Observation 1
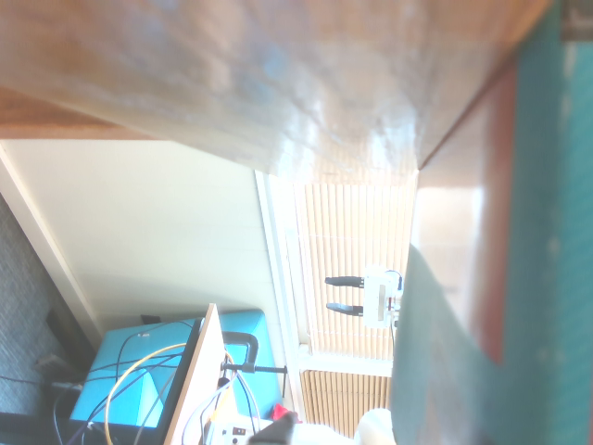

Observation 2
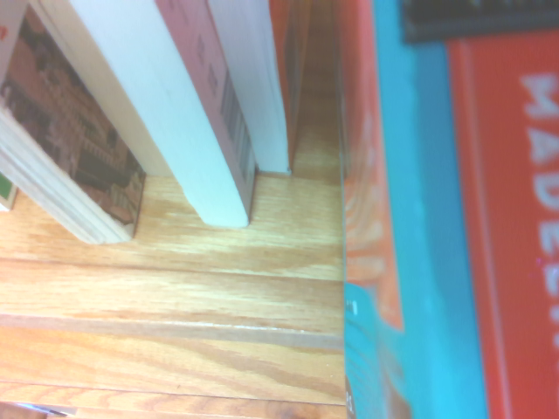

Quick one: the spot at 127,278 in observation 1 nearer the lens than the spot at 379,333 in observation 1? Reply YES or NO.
YES.

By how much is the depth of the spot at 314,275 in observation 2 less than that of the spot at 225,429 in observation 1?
1.37 meters.

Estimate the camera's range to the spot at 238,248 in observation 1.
About 2.51 meters.

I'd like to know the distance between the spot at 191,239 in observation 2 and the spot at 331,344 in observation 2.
About 0.04 meters.

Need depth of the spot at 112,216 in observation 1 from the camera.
About 2.38 meters.

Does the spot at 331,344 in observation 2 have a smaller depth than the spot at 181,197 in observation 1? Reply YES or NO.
YES.

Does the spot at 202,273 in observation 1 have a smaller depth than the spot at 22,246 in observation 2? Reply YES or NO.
NO.

